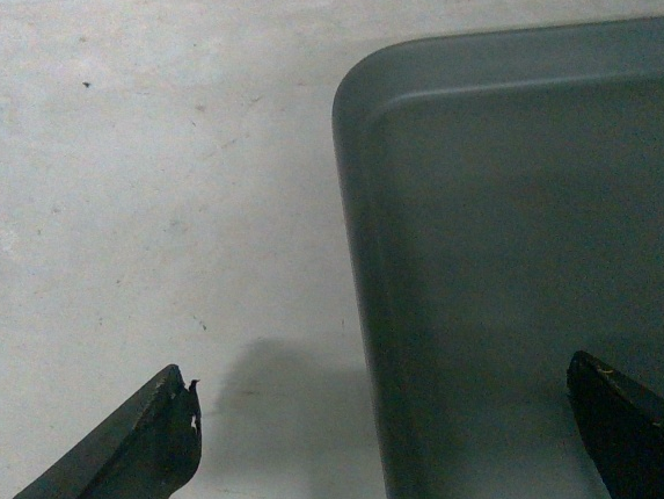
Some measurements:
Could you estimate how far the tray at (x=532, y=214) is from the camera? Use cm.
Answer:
13.7cm
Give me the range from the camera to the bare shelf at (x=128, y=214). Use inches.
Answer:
5.8in
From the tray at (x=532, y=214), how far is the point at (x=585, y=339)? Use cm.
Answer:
4.0cm
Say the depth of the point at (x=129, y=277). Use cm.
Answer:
13.5cm
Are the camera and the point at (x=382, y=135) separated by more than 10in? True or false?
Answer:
False
